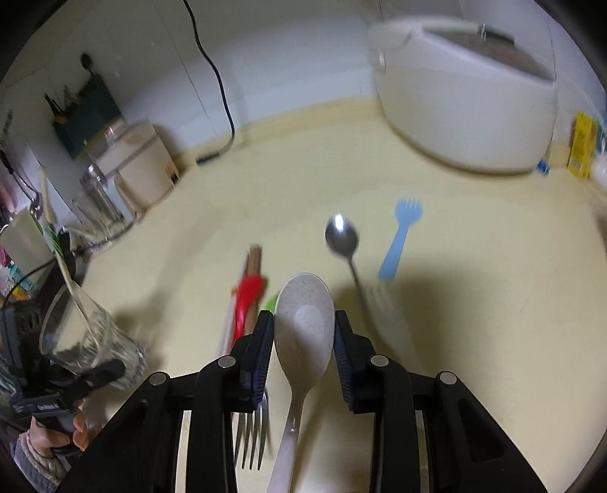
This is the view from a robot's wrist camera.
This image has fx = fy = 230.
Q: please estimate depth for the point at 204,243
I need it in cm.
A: The camera is 30 cm from the point at 204,243.
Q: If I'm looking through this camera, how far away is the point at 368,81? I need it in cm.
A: It's roughly 39 cm from the lens.
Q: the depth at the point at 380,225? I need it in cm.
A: Maybe 23 cm.
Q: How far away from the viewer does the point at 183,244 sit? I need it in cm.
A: Estimated at 31 cm.
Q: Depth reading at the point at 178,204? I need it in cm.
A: Estimated at 41 cm.
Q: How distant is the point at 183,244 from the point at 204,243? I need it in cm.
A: Estimated: 5 cm.
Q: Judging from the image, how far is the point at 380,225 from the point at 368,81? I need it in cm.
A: I get 40 cm.
